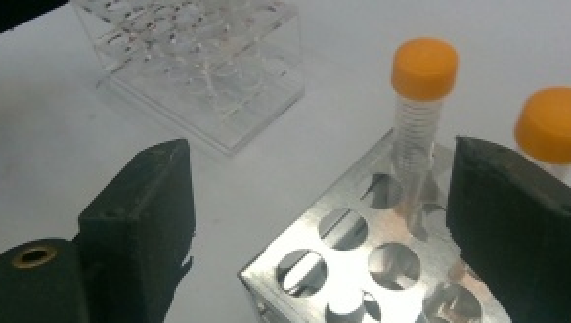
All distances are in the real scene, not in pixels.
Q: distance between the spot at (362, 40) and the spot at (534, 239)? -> Looks like 31.2 cm.
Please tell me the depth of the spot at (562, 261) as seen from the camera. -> 7.2 cm.
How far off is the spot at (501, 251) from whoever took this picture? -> Roughly 8.4 cm.
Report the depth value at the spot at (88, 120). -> 32.8 cm, roughly.
